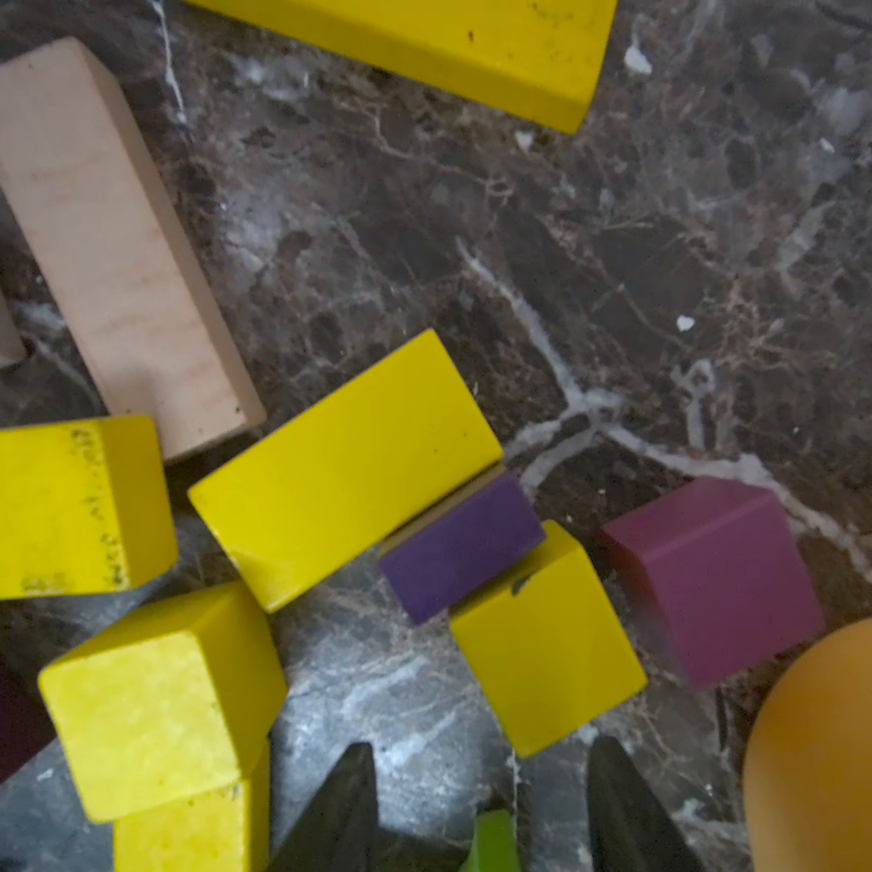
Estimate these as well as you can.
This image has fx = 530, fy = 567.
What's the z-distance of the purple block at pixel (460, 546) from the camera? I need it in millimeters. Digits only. 100
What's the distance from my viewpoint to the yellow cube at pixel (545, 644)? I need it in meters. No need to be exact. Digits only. 0.10
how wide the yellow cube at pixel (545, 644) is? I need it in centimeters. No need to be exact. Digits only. 3
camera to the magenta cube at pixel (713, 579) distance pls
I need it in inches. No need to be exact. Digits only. 4
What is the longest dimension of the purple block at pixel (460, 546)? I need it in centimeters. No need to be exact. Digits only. 3
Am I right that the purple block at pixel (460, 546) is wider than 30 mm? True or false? false
